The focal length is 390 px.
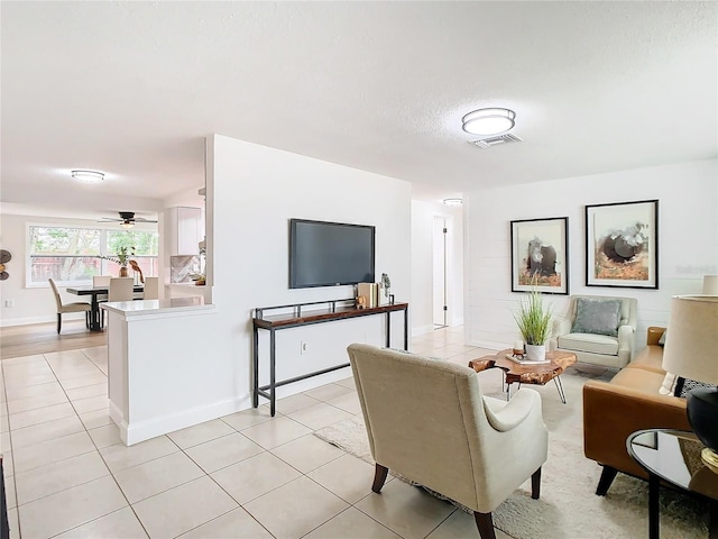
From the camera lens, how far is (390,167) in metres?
4.42

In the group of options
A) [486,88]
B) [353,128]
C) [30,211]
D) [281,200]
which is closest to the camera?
[486,88]

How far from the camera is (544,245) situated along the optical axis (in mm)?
5203

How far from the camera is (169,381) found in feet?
9.95

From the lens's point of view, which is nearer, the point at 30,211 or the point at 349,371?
the point at 349,371

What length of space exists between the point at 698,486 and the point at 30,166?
5891 millimetres

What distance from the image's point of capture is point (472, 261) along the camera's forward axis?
597 cm

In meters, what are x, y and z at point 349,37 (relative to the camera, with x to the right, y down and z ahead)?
(-0.04, -1.09, 1.84)

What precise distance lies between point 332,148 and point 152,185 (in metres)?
3.12

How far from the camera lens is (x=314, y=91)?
242cm

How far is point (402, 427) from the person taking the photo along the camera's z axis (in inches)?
73.6

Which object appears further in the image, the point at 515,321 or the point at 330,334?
the point at 515,321

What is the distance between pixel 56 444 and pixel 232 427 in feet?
3.98

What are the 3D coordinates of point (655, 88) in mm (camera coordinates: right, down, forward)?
(1830, -1117, 2414)

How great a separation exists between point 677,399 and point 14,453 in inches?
160

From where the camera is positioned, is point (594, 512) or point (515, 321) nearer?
point (594, 512)

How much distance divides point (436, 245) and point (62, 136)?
5940 mm

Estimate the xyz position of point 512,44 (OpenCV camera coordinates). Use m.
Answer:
(0.75, -1.10, 1.92)

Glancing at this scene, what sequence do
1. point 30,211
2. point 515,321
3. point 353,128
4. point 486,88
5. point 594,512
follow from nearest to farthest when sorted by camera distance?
point 594,512 → point 486,88 → point 353,128 → point 515,321 → point 30,211

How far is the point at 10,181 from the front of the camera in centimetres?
495

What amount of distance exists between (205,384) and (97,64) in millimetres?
2350

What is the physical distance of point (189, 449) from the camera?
2.73m

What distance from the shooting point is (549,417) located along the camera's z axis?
3.28m
